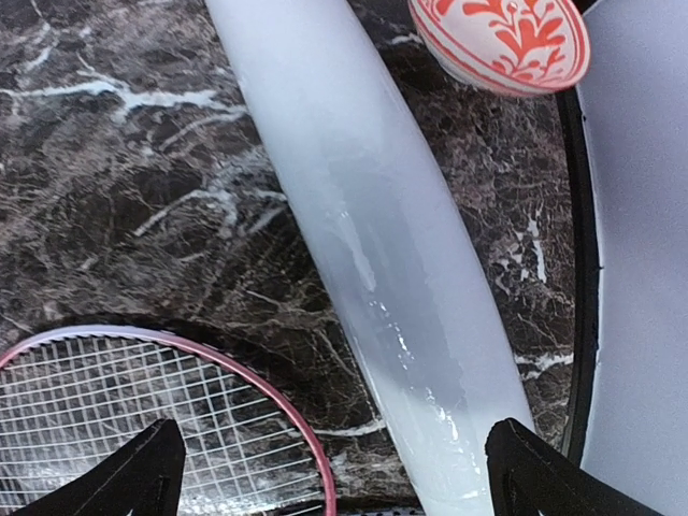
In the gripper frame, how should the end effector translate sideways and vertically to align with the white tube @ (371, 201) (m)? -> It's 0.013 m to the right and 0.049 m up.
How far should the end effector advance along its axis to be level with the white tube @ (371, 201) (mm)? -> About 66 mm along the axis.
